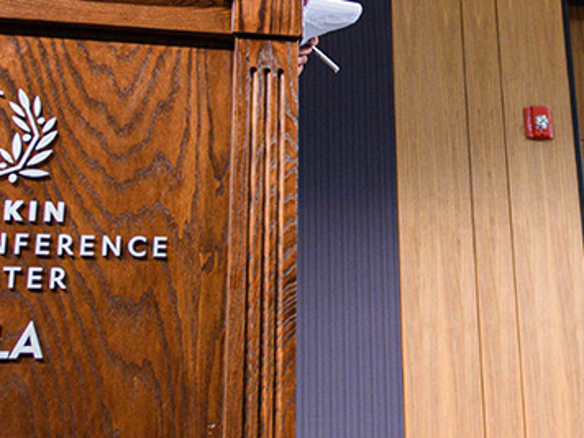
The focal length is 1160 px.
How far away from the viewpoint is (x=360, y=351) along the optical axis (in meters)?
3.43

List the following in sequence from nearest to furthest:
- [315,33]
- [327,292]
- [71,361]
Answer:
1. [71,361]
2. [315,33]
3. [327,292]

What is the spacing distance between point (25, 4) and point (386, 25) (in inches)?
98.4

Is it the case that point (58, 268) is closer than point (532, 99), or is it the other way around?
point (58, 268)

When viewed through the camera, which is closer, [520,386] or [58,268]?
[58,268]

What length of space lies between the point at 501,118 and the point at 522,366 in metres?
0.78

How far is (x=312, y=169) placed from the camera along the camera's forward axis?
3.55 meters

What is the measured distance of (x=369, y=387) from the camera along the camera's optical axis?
3.41 m

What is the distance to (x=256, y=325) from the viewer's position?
1245 mm

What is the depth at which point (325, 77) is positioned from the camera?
11.9ft

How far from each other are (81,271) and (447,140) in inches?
97.3

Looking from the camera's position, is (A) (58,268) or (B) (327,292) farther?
(B) (327,292)

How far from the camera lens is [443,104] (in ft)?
12.0

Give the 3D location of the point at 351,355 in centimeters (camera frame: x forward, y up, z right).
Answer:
(343, -39, 18)

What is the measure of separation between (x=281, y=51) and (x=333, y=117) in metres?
2.27

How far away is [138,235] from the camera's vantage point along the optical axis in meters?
1.28

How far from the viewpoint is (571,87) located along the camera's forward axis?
3.73 m

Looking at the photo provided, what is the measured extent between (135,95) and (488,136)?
2.47m

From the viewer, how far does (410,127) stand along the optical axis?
11.9 ft

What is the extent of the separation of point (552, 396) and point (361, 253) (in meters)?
0.72

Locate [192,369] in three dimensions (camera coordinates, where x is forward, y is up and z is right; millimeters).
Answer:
(1253, -152, -98)

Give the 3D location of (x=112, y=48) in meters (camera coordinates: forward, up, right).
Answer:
(1.32, 0.19, -0.20)

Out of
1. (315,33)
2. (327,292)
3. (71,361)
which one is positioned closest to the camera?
(71,361)
